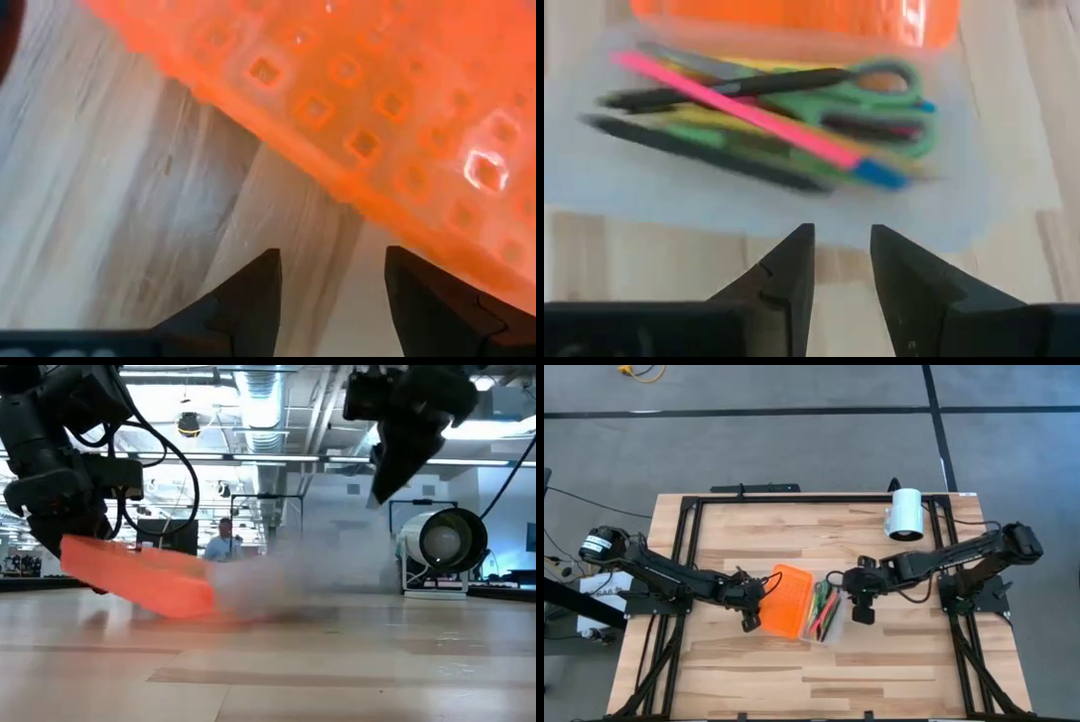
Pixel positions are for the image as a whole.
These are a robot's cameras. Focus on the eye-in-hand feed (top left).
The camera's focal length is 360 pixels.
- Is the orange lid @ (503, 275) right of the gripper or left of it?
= right
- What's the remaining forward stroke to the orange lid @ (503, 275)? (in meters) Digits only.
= 0.010
